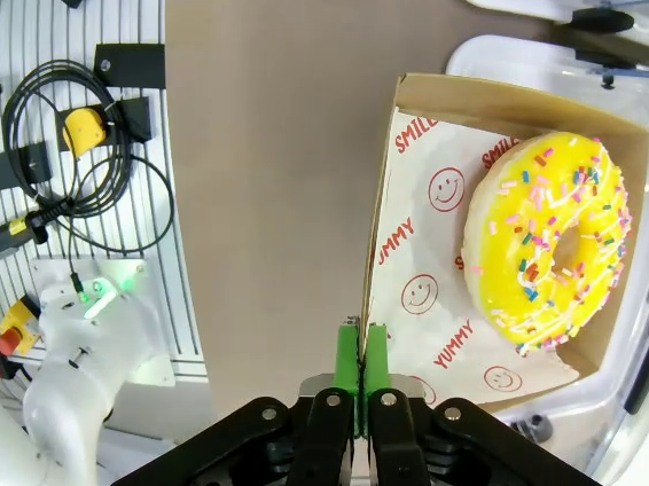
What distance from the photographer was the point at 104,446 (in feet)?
5.172

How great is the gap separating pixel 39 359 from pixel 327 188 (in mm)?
654

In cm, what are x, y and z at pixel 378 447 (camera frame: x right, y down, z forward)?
(1.2, 4.6, 8.6)

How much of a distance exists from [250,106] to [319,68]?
0.071 metres

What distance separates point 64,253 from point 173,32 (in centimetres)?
40.7

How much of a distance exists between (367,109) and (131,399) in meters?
1.709

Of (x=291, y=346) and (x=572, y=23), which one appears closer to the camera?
(x=572, y=23)

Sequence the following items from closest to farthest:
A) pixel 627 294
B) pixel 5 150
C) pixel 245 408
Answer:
pixel 245 408, pixel 627 294, pixel 5 150

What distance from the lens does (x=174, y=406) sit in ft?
5.212

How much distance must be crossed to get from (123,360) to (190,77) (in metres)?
0.393

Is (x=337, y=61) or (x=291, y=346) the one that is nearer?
(x=337, y=61)

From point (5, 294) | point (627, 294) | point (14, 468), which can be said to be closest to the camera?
point (14, 468)

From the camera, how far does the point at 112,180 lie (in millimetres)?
523

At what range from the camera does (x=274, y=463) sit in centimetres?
9.9

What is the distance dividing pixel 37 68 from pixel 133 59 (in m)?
0.159

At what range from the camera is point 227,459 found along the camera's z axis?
88mm

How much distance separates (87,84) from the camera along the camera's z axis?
45.4cm

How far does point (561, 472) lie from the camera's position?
0.073 metres

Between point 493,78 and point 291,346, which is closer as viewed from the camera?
point 493,78

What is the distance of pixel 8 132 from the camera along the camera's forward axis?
0.477m

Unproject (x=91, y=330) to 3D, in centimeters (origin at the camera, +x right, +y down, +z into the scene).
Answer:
(-31.8, 11.7, 49.6)

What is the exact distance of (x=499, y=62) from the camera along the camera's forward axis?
323mm

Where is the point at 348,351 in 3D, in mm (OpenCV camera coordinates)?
(8, 35, 132)
